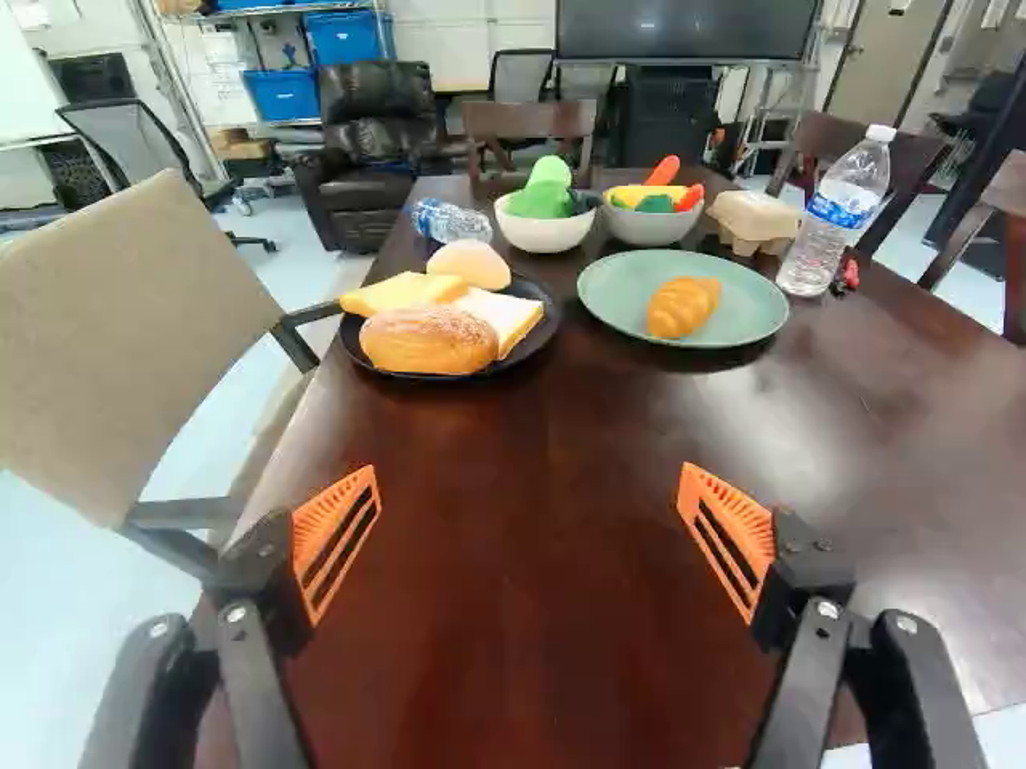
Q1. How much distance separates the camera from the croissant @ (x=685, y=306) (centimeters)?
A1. 42 centimeters

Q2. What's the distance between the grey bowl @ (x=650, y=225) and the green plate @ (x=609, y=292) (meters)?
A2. 0.17 meters

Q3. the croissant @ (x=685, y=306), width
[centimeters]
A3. 8 centimeters

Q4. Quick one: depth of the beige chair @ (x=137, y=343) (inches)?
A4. 19 inches

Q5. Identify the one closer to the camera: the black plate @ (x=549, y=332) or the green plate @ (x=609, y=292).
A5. the black plate

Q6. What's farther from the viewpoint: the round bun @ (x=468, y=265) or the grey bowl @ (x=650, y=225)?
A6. the grey bowl

